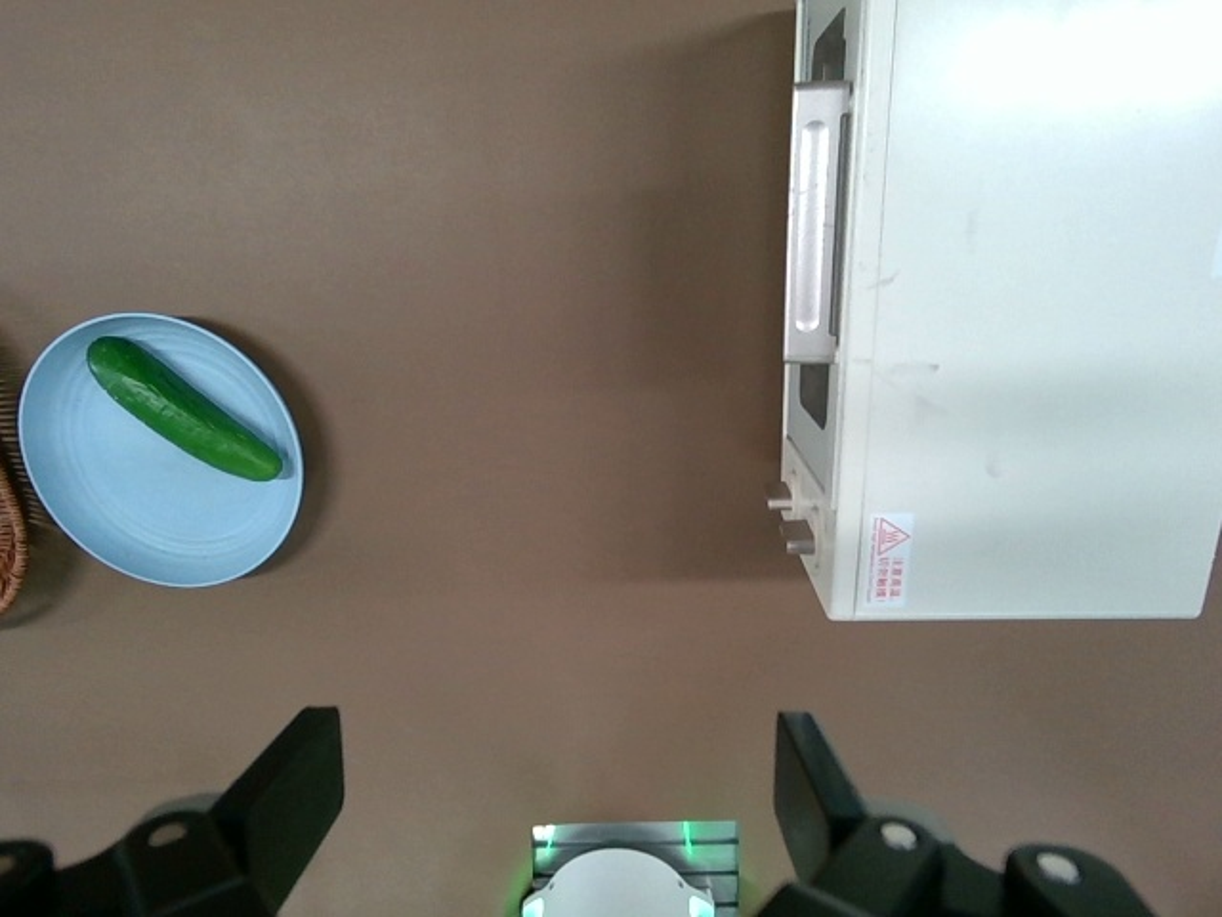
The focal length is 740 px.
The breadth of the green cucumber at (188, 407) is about 42 mm.
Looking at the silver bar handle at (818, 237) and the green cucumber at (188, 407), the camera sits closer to the silver bar handle.
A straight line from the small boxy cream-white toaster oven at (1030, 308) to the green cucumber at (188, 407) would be 566 mm long.
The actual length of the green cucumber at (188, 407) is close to 161 mm.
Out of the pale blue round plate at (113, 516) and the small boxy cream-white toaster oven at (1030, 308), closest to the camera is the small boxy cream-white toaster oven.
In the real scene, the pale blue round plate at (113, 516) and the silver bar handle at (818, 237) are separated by 597 mm, point to point.
